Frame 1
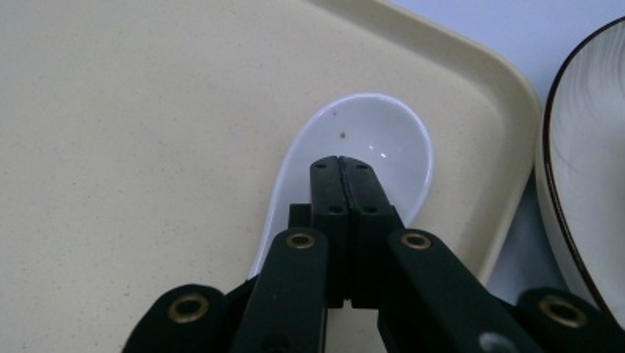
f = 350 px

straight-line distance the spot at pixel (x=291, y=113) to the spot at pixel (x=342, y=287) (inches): 3.1
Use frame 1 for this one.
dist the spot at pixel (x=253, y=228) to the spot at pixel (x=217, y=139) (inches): 1.5
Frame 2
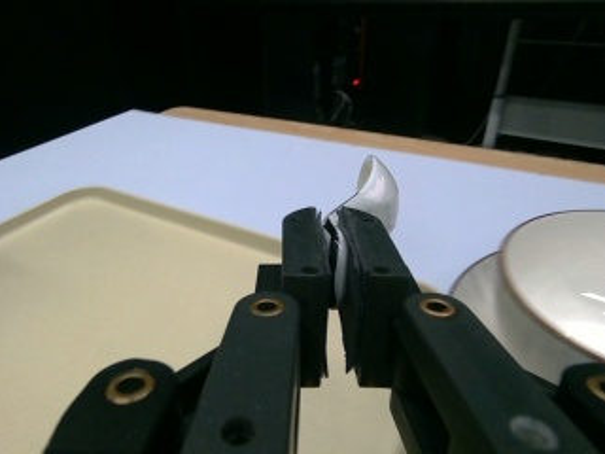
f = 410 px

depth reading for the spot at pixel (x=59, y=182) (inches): 17.5
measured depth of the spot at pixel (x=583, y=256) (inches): 8.1
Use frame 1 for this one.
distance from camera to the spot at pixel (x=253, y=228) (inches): 4.5
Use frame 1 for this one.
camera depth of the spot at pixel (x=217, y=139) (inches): 5.0
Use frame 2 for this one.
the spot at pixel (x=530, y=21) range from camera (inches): 54.2
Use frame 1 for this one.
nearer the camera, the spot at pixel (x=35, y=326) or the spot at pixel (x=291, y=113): spot at pixel (x=35, y=326)
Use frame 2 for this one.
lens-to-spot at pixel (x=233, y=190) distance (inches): 16.3
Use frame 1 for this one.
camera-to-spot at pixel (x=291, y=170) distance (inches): 4.8
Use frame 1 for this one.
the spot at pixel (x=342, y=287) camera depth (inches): 2.9
